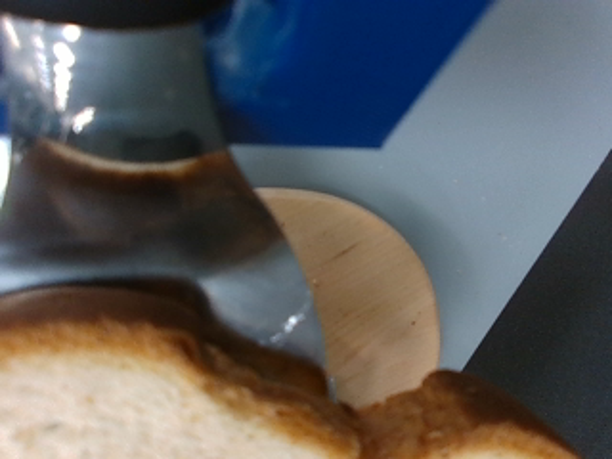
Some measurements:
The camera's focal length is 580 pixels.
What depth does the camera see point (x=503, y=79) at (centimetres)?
Close to 19.1 centimeters.
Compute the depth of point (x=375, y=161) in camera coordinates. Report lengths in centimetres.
I'd estimate 18.5 centimeters.
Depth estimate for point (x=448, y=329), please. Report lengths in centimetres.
20.7 centimeters or so.
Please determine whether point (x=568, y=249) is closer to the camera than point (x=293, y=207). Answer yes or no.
no
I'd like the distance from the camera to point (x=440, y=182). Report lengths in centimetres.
19.3 centimeters or so.
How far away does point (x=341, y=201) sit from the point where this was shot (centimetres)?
It's roughly 16.8 centimeters from the lens.
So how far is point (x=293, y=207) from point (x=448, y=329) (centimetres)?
Looks like 8.0 centimeters.
